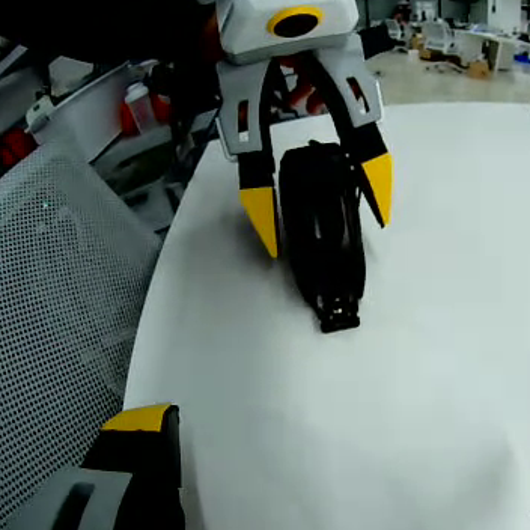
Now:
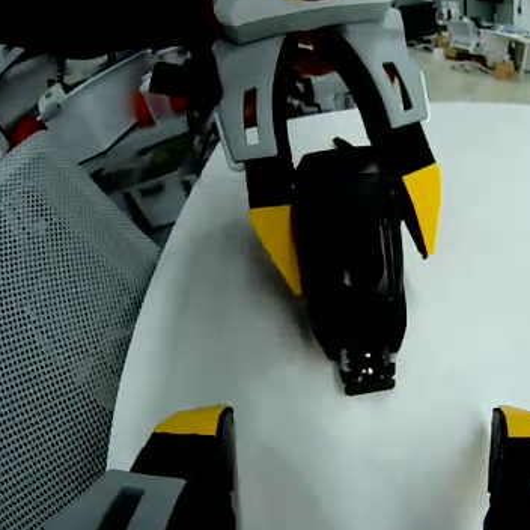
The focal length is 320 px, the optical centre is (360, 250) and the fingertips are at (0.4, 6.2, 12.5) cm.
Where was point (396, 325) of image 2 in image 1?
[359, 273]
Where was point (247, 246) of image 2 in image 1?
[239, 226]
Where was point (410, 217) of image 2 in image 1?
[369, 194]
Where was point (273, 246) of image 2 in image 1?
[258, 220]
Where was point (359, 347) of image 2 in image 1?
[330, 293]
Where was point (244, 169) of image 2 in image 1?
[237, 160]
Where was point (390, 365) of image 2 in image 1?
[354, 304]
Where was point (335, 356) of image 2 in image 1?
[312, 301]
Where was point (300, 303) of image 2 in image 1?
[284, 267]
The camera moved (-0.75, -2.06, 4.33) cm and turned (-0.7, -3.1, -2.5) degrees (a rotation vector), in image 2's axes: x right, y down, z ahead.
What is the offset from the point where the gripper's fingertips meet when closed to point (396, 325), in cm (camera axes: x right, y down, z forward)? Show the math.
In image 1: (359, 273)
Lens distortion: small
Without the rotation = (359, 273) rotated by (0.7, 3.1, 2.5) degrees = (375, 269)
Shift in y = 269 - 325 = -56 px
Pixels from centre = 269 - 250 = 19 px
Depth = (focal length * move down - pixels from centre * move ahead) / shift = (320 * (-2.06) - 19 * 4.33) / (-56) = (-659.2 - 82.27) / (-56) = -741.47 / (-56) = 13.2 cm
Right of the camera = (x - centre x) * depth / focal length = (396 - 360) * 13.2 / 320 = 1.5 cm
Down from the camera = (y - centre y) * depth / focal length = (325 - 250) * 13.2 / 320 = 3.1 cm
From the fingertips = (right, down, depth) - fingertips = (1.5, 3.1, 13.2) - (0.4, 6.2, 12.5) = (1.1, -3.1, 0.7) cm
Between the fingers? no
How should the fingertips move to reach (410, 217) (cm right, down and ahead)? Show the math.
In image 1: (369, 194)
Lens distortion: small
Without the rotation = (369, 194) rotated by (0.7, 3.1, 2.5) degrees = (389, 191)
Shift in y = 191 - 217 = -26 px
Pixels from centre = 191 - 250 = -59 px
Depth = (focal length * move down - pixels from centre * move ahead) / shift = (320 * (-2.06) - (-59) * 4.33) / (-26) = (-659.2 - (-255.47)) / (-26) = -403.73 / (-26) = 15.5 cm
Right of the camera = (x - centre x) * depth / focal length = (410 - 360) * 15.5 / 320 = 2.4 cm
Down from the camera = (y - centre y) * depth / focal length = (217 - 250) * 15.5 / 320 = -1.6 cm
From the fingertips = (right, down, depth) - fingertips = (2.4, -1.6, 15.5) - (0.4, 6.2, 12.5) = (2.0, -7.8, 3.0) cm
Between the fingers? no
